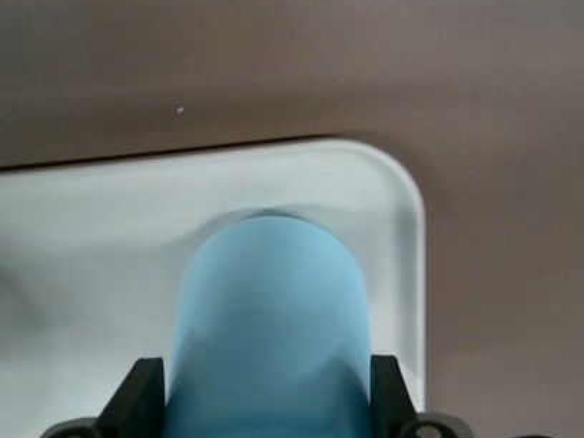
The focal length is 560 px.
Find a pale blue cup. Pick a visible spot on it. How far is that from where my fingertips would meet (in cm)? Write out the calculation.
Where the fingertips would meet: at (267, 381), depth ≈ 16.4 cm
Pale blue cup: at (266, 424), depth ≈ 12.2 cm
Forward = object depth - fingertip depth = 12.2 - 16.4 = -4.2 cm
Right of the fingertips ≈ 0.3 cm
Down from the fingertips ≈ -0.6 cm
Total distance = √(forward² + right² + down²) = √((-4.2)² + 0.3² + (-0.6)²) = 4.3 cm
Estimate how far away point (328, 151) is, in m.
0.208
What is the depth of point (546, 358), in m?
0.254
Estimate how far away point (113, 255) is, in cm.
21.7
